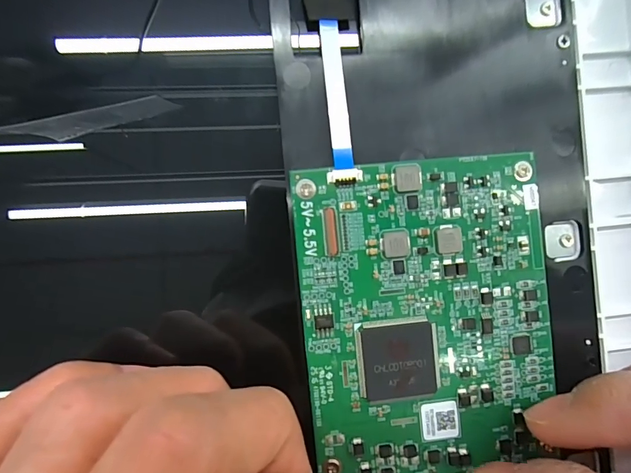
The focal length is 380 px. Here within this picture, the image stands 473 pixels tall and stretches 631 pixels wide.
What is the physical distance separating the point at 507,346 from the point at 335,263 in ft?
0.18

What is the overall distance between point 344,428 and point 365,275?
42 millimetres

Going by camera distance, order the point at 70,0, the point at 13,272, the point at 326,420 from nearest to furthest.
the point at 326,420, the point at 70,0, the point at 13,272

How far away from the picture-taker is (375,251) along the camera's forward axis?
0.343 ft

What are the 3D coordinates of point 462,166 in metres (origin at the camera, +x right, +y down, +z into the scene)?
(0.041, -0.019, 0.107)

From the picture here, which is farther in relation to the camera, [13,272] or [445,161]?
[13,272]

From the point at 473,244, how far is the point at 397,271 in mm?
23

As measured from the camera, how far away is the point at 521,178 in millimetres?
108

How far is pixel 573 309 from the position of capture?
115 mm

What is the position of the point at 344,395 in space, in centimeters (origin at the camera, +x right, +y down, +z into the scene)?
(0.8, 4.4, 10.4)

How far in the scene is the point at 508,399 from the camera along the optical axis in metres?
0.11

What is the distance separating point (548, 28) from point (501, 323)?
0.09 m

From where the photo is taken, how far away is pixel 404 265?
0.345ft

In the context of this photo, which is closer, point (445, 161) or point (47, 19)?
point (445, 161)

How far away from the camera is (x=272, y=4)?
0.347ft

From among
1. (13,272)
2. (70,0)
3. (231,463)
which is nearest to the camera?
(231,463)

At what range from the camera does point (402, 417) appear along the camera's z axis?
10.5 cm

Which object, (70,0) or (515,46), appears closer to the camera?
(515,46)

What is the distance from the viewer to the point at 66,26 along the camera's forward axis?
2.436 feet

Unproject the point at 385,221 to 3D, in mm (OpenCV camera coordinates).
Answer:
(19, -4, 105)

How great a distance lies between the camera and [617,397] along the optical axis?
8.5 centimetres

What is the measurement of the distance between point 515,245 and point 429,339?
0.04 metres

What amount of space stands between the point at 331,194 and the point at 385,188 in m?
0.01
